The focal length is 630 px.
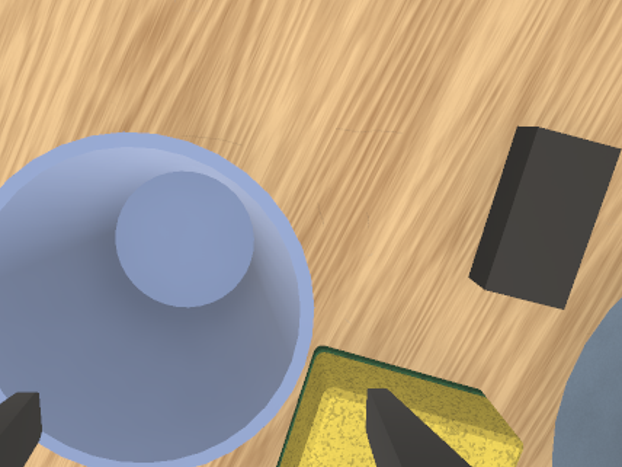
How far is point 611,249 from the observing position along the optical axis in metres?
0.23

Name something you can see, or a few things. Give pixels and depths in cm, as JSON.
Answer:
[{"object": "cup", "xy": [137, 301], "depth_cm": 21.0}, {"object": "block", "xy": [542, 216], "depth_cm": 20.9}]

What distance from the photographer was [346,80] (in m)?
0.21

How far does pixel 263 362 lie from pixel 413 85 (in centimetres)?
11.1

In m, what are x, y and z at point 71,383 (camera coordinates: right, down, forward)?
(-0.061, 0.038, 0.156)

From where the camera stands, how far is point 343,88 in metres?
0.21

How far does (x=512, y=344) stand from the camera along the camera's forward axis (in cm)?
23.5

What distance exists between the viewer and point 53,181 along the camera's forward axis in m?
0.14

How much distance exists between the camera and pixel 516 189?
0.21 meters

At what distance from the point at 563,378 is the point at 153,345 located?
15.0cm

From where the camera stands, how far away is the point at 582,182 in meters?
0.21

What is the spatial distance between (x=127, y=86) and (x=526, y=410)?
0.607 feet

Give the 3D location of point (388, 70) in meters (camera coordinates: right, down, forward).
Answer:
(0.026, -0.054, 0.214)

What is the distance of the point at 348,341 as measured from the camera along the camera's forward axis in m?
0.23
